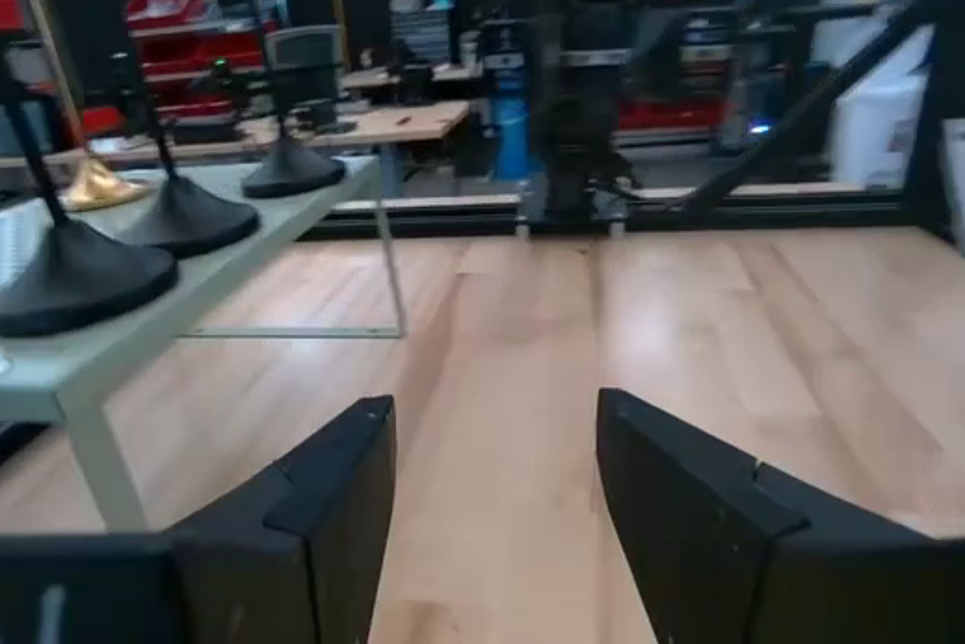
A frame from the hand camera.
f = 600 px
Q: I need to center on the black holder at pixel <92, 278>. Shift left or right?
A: left
